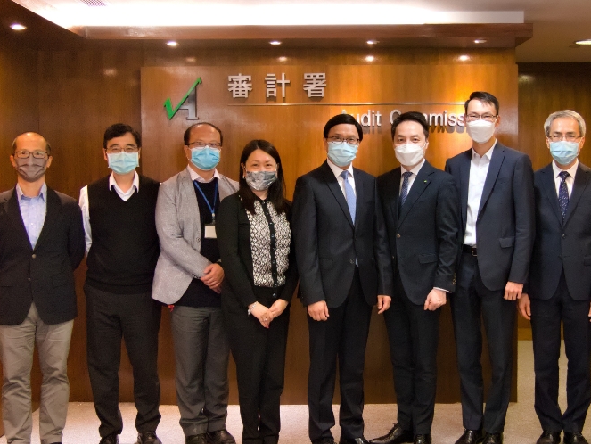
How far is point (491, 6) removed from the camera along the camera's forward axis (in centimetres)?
479

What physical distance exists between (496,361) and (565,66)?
4.26 m

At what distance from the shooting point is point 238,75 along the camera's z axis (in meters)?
5.15

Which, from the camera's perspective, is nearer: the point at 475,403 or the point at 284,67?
the point at 475,403

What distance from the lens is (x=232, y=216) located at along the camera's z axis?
388cm

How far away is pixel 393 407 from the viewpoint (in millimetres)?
5137

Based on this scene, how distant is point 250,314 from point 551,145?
190 cm

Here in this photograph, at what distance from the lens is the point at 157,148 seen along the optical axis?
518 centimetres

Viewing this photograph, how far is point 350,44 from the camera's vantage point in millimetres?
5056

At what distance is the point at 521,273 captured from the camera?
3.91 metres

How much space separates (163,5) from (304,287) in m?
2.23

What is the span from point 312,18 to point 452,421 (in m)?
2.88

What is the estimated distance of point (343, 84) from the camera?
5114 mm

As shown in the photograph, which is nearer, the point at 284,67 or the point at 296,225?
the point at 296,225

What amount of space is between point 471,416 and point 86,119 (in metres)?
3.35

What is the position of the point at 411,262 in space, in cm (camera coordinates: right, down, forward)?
(63, 22, 394)

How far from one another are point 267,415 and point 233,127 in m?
2.08

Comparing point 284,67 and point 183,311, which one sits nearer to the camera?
point 183,311

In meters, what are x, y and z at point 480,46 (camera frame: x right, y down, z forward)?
(1.31, -1.24, 5.05)

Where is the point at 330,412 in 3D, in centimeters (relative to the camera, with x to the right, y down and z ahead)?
(20, 105, 404)

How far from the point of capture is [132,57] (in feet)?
17.5
